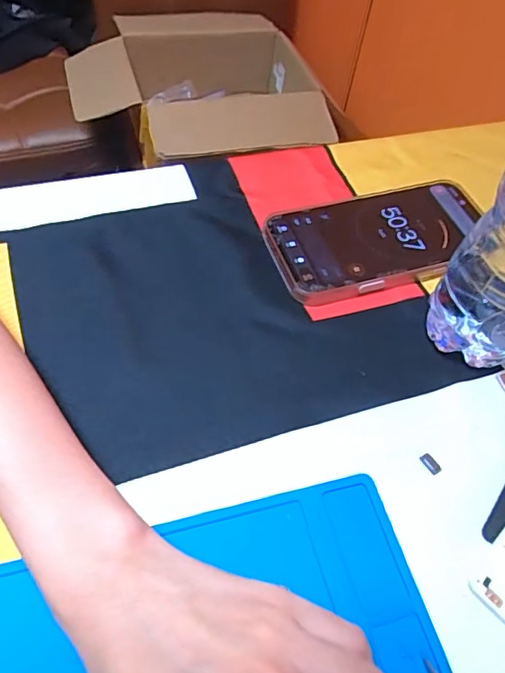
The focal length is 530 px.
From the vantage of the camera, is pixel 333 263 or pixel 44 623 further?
pixel 333 263

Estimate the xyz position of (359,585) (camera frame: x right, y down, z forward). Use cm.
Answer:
(5.2, 12.0, 25.5)

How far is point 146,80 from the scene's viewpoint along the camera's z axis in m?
0.985

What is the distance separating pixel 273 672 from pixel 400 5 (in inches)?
40.95

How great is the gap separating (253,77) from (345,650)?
100.0cm

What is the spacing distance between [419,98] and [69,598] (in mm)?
1079

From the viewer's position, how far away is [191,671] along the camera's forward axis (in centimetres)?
18.7

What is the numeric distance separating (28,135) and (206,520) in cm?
90.7

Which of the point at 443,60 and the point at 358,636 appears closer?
the point at 358,636

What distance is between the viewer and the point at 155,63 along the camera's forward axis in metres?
0.960

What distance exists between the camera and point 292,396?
31.2 centimetres

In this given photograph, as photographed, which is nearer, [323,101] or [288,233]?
[288,233]

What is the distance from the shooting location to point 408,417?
0.310m

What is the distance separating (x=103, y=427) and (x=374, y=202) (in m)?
0.255

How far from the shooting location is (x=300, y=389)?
31.6 cm

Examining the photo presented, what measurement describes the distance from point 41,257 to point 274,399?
190 millimetres

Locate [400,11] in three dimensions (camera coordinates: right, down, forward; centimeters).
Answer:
(25.7, -56.8, 92.6)

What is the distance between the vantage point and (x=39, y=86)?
3.348 feet

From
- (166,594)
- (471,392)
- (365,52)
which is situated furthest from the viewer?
(365,52)

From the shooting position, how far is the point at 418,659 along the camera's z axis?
23.7cm

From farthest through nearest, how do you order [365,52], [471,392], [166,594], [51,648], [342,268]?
[365,52] → [342,268] → [471,392] → [51,648] → [166,594]

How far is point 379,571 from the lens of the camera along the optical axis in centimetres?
26.0

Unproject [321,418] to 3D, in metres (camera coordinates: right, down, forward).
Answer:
(0.040, 0.047, 0.305)
